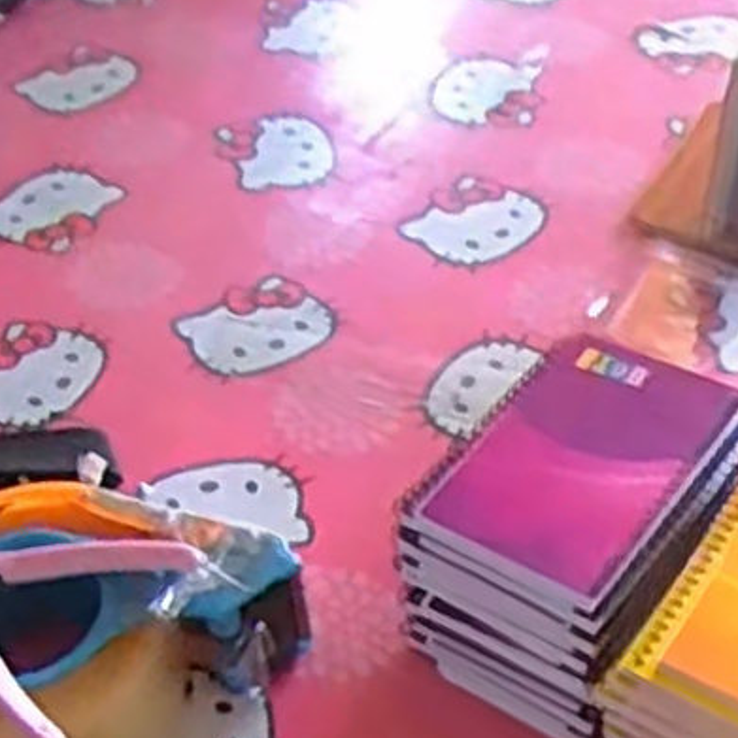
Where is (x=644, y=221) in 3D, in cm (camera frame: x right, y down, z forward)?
(15.7, -8.1, 79.7)

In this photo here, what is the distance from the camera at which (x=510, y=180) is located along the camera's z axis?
851 millimetres

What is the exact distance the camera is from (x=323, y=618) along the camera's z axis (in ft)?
1.949

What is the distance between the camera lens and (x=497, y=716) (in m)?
0.564

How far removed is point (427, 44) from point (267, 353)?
0.329 metres

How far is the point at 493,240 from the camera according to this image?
809 mm

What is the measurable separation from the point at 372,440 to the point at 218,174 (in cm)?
26.6

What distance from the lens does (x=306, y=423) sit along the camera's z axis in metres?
0.687

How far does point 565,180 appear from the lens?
2.769ft

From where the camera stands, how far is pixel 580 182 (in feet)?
2.761

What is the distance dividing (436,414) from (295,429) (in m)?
0.073

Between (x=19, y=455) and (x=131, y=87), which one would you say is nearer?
(x=19, y=455)

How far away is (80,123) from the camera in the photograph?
0.930 meters

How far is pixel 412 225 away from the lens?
0.807 meters

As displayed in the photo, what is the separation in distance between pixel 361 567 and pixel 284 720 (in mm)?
89

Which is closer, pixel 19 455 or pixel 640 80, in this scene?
pixel 19 455

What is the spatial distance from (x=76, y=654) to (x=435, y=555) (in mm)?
153

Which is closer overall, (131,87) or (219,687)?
(219,687)

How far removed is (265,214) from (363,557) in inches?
10.80

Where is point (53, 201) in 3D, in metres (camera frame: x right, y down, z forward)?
(-0.196, -0.102, 0.850)

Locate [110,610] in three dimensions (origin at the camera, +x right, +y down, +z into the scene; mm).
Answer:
(-106, 99, 539)

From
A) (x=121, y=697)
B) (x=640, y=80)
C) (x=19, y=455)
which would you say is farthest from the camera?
(x=640, y=80)

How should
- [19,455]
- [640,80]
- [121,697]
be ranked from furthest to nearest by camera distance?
[640,80]
[19,455]
[121,697]
